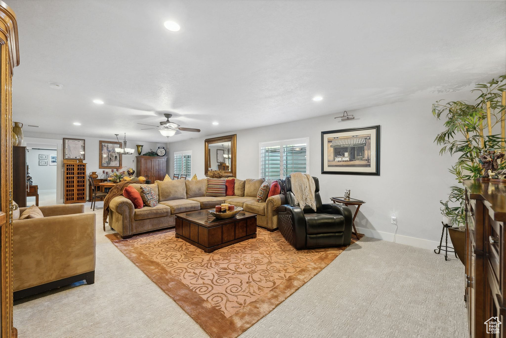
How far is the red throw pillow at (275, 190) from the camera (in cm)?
462.5
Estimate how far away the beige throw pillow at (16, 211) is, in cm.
204.3
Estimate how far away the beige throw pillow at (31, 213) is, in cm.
219.5
